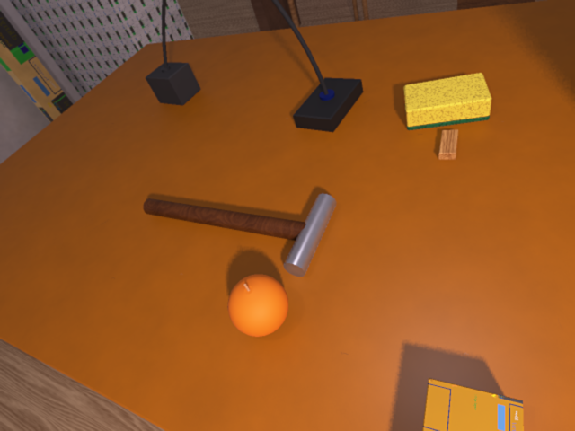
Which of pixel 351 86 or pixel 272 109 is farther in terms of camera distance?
pixel 272 109

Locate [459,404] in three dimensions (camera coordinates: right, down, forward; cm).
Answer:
(12.7, 14.0, 28.0)

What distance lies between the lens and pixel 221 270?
1.571 ft

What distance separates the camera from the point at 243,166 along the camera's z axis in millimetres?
616

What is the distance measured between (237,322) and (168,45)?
40.37 inches

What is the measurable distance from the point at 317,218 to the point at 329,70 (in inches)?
16.43

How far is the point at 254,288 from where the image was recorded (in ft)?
1.226

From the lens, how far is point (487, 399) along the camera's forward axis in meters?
0.277

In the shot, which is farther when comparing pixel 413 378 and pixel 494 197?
pixel 494 197

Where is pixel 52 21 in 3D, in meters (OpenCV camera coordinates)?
(-1.146, -0.944, 1.841)

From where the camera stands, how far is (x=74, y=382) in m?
1.244

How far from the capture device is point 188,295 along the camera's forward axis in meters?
0.466

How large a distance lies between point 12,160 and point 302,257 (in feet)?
2.708

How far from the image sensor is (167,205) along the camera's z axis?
0.560m

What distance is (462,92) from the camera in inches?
20.89

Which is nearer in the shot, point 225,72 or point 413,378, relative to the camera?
point 413,378

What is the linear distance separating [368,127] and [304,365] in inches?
14.96

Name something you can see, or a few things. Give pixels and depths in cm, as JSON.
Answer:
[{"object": "sponge", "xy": [446, 101], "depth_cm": 52.5}, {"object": "hammer", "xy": [259, 225], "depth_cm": 48.2}, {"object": "block", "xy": [448, 145], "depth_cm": 50.1}]
